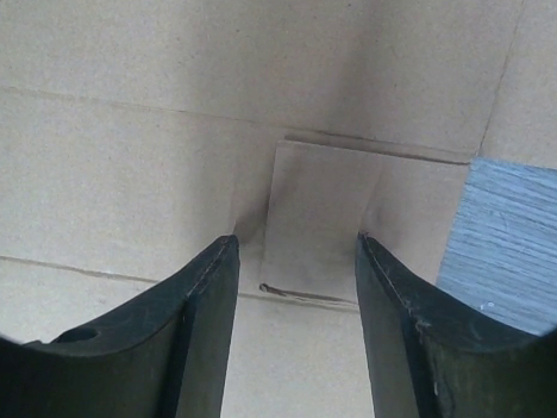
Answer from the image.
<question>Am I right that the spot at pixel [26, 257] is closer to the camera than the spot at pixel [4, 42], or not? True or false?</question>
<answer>false</answer>
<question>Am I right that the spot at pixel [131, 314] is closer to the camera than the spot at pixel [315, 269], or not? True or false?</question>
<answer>true</answer>
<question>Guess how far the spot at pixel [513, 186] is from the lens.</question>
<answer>136 millimeters</answer>
